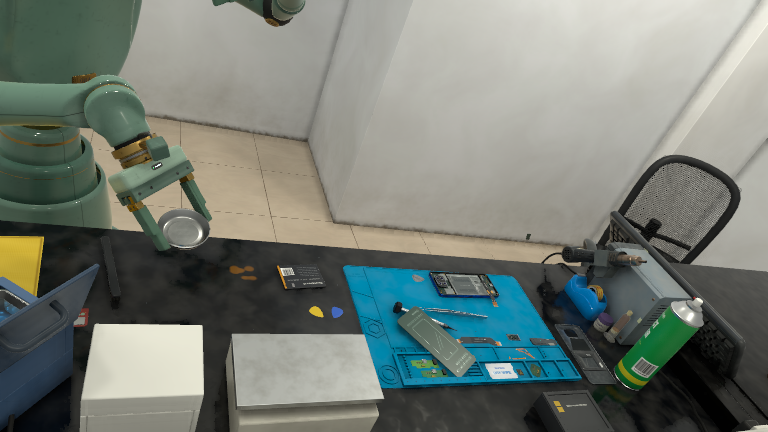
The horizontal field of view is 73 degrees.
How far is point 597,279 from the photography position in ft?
4.200

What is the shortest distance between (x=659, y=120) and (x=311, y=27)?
1913 millimetres

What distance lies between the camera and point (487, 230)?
9.687 feet

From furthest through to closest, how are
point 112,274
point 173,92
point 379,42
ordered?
point 173,92 > point 379,42 > point 112,274

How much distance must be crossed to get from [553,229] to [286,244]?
7.692 feet

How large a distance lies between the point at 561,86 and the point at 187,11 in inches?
72.45

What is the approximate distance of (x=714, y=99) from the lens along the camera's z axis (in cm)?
264.9

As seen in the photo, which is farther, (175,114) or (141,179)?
(175,114)

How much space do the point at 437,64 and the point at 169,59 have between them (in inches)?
55.38

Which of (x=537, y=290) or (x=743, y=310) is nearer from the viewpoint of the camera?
(x=537, y=290)

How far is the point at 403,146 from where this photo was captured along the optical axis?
2435 mm

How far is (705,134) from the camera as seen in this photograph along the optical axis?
109.95 inches

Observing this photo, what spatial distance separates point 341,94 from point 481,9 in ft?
2.840

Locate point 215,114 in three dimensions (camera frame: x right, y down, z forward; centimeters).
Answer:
(-94.1, -56.7, 292.4)

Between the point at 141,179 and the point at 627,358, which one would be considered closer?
the point at 141,179

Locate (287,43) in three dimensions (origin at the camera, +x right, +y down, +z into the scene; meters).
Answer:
(-0.514, -0.918, 2.789)

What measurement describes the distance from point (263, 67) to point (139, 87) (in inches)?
25.30

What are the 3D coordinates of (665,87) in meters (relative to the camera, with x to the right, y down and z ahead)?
(1.426, -0.651, 2.653)

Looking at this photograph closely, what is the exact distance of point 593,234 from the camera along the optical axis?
3.241 meters

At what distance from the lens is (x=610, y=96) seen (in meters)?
2.591

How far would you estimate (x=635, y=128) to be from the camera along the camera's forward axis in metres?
2.774

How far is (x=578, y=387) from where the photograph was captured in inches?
41.22

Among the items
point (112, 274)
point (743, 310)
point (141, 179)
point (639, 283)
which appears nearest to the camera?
point (141, 179)
